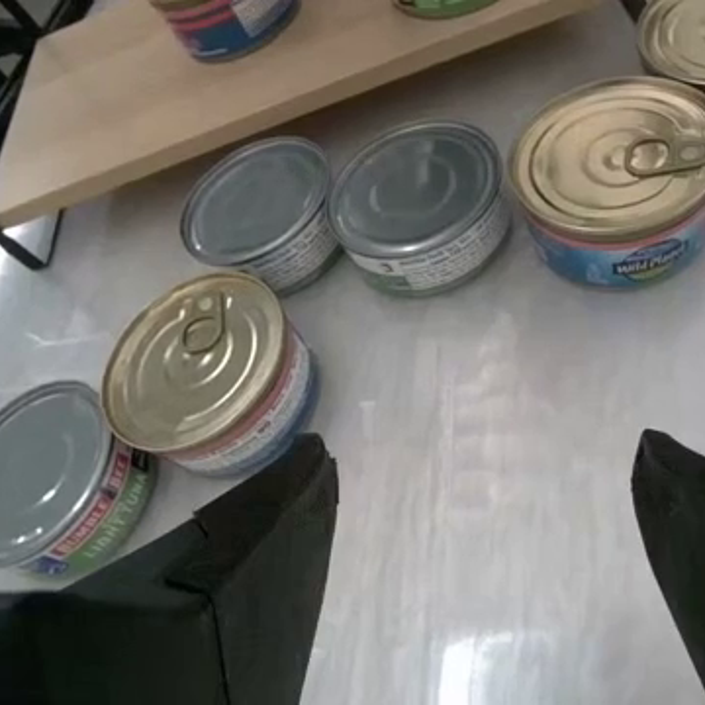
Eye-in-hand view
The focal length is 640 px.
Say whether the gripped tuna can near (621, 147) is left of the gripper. Nope
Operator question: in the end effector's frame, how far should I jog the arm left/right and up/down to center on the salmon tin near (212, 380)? 0.10 m left / 0.04 m down
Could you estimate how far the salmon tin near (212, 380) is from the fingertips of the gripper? Approx. 0.19 m
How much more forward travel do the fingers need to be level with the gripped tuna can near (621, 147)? Approx. 0.18 m
